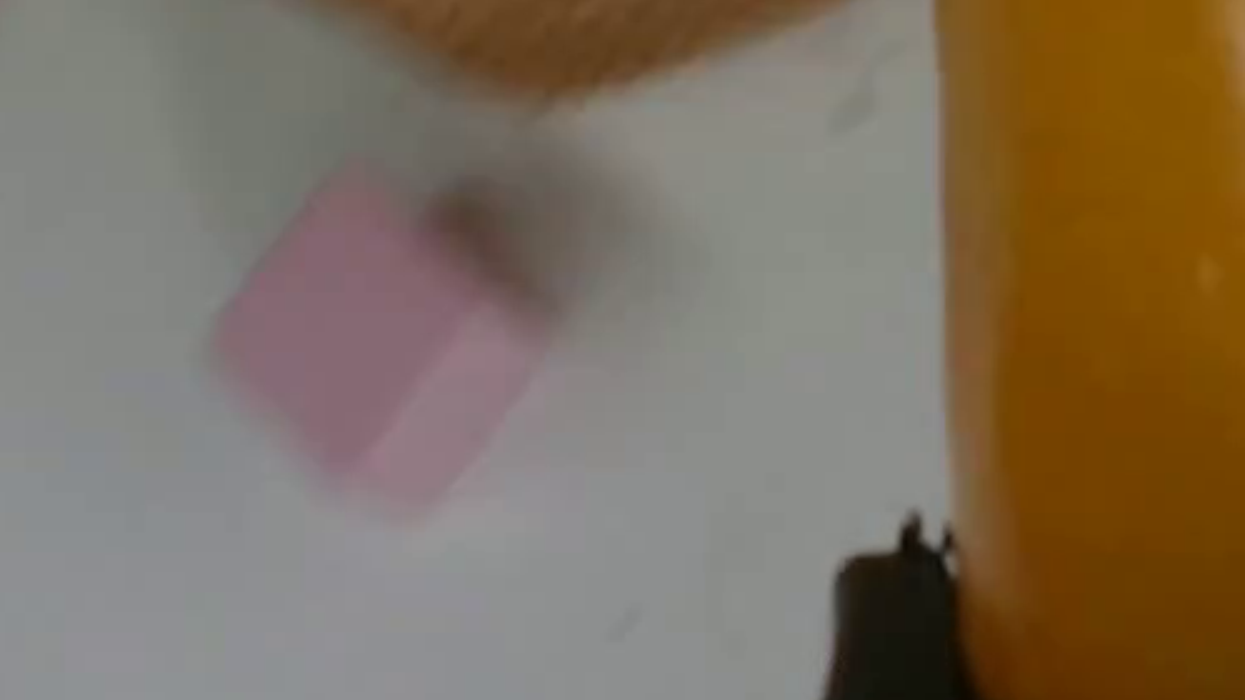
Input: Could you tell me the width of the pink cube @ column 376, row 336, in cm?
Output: Looks like 4.7 centimetres.
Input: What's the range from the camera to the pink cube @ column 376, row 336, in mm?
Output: Close to 347 millimetres.
